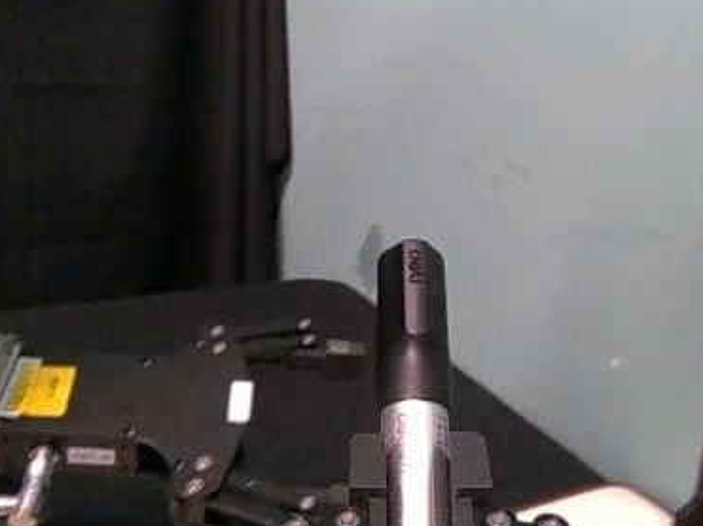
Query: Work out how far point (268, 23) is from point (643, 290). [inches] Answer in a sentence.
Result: The straight-line distance between point (268, 23) and point (643, 290) is 23.9 in.
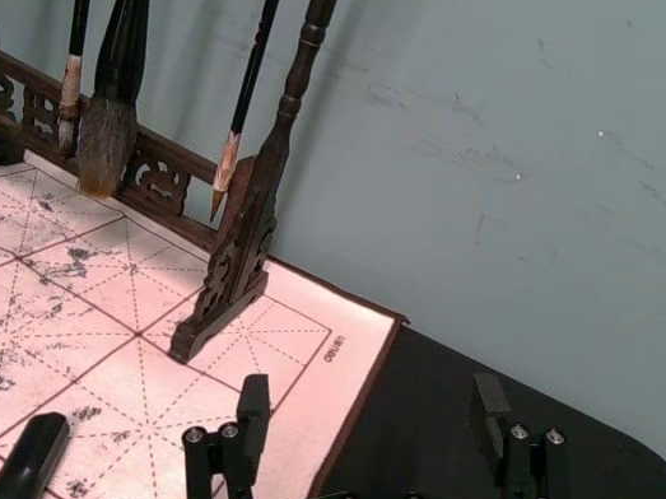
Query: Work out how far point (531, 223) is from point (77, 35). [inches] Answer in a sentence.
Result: The straight-line distance between point (531, 223) and point (77, 35) is 13.3 in.
